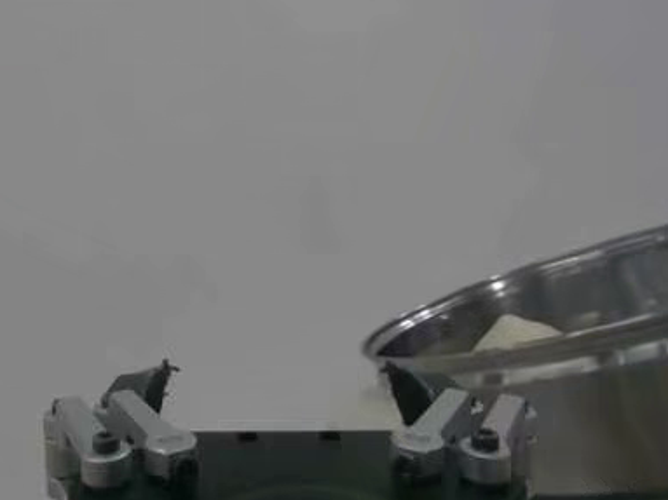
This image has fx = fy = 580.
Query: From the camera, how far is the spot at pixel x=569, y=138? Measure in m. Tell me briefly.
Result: The camera is 0.803 meters from the spot at pixel x=569, y=138.
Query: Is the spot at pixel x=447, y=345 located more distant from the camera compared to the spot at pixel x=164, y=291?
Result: no
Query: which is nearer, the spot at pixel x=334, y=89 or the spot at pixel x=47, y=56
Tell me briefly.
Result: The spot at pixel x=47, y=56 is closest.
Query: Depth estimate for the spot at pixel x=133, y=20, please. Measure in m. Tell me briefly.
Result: Around 0.614 meters.
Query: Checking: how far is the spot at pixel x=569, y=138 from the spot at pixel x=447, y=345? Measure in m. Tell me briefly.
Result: Estimated: 0.453 meters.
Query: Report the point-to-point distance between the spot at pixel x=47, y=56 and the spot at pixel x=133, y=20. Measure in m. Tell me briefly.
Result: About 0.103 meters.
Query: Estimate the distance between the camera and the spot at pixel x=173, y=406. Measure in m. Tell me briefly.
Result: Close to 0.608 meters.
